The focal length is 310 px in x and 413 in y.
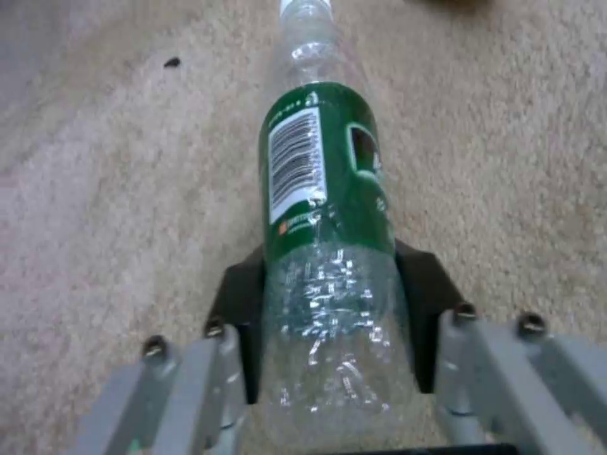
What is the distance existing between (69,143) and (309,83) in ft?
0.619

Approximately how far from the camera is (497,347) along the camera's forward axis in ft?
0.224

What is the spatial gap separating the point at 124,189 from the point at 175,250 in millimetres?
51

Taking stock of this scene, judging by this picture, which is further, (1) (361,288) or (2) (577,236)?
(2) (577,236)

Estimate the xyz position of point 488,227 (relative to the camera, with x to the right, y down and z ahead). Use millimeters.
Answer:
(96, 1, 162)

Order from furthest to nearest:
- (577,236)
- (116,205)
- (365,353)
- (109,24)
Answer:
(109,24), (116,205), (577,236), (365,353)

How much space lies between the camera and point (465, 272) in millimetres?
158

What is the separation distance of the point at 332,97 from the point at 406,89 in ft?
0.322

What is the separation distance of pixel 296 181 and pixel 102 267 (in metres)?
0.144

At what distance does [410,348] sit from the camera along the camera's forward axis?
0.297ft

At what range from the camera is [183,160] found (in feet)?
0.647

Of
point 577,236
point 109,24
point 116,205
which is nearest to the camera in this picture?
point 577,236

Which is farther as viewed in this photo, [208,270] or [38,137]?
[38,137]

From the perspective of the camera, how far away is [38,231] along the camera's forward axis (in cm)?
19.6

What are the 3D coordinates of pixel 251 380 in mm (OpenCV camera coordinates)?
(-14, 32, 85)

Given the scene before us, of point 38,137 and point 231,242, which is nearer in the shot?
point 231,242

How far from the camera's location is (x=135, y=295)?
0.577 ft

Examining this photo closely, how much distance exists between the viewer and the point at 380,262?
96 millimetres

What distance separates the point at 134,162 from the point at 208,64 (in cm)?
7.0

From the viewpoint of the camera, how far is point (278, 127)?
0.115 meters

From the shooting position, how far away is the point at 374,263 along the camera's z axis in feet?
0.311

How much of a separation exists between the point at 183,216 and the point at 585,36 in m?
0.253

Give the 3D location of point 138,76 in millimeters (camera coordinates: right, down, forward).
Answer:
(-118, -79, 222)
